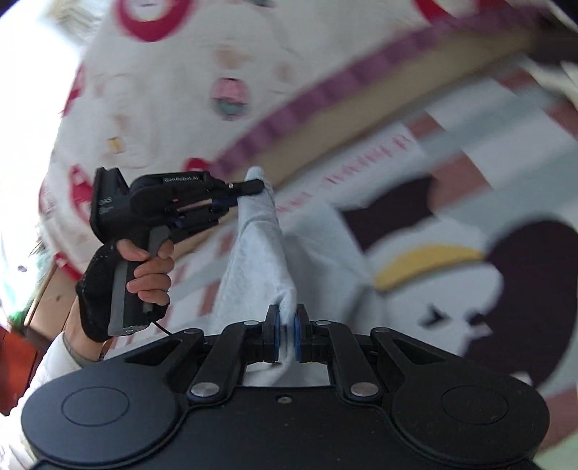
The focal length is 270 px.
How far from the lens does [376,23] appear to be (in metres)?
0.276

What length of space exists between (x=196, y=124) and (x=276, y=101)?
15.3 cm

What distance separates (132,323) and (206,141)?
0.365m

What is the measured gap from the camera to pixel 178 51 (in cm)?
33.7

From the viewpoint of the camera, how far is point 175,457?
3.6cm

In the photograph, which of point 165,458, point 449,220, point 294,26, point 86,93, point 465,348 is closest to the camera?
point 165,458

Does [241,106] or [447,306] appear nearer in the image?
[447,306]

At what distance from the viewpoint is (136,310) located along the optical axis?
0.740ft

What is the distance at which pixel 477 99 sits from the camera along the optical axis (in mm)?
271

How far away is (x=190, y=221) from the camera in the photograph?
0.284m

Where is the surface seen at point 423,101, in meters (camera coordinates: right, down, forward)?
(0.224, -0.241, 0.354)

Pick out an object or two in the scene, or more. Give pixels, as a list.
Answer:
- yellow band (426, 260)
- light blue garment (260, 253)
- white sleeve (47, 365)

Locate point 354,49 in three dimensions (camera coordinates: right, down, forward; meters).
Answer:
(0.101, -0.298, 0.315)

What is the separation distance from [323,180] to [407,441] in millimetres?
418

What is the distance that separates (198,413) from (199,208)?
10.17 inches

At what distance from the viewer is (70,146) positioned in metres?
0.484

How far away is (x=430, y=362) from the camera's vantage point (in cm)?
7.0

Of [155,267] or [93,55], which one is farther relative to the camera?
[93,55]
